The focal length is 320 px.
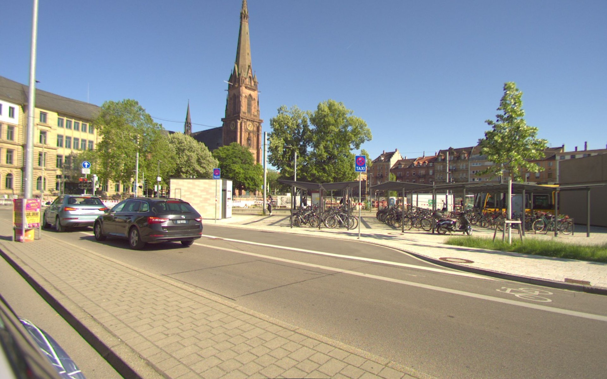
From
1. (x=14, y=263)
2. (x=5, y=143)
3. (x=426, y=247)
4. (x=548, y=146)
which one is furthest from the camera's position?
(x=5, y=143)

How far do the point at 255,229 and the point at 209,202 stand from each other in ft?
24.5

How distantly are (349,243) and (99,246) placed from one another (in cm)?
785

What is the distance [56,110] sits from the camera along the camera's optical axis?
222 ft

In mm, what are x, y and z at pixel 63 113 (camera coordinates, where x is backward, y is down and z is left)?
(-68556, -15746, 51184)

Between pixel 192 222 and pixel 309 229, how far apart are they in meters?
8.67

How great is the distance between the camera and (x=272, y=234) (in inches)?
543

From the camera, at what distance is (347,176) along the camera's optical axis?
5825 cm

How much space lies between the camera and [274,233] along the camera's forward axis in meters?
14.0

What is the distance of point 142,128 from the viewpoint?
62364 mm

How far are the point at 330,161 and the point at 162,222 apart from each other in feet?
199

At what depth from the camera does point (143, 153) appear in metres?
63.8

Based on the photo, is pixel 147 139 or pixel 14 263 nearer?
pixel 14 263

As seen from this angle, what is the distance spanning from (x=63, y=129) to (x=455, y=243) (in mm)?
83106

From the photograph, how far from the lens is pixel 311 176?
64368mm

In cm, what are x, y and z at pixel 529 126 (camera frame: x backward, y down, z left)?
(-1056, -201, -772)

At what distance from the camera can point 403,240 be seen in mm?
12775

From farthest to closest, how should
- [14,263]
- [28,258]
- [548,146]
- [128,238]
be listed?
[548,146], [128,238], [28,258], [14,263]

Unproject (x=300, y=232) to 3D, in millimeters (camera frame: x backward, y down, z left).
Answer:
(-14810, 2001, -69)

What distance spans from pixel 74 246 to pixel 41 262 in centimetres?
242

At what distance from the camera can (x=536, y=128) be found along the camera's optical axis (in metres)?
10.7

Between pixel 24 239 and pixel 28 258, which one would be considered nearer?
pixel 28 258
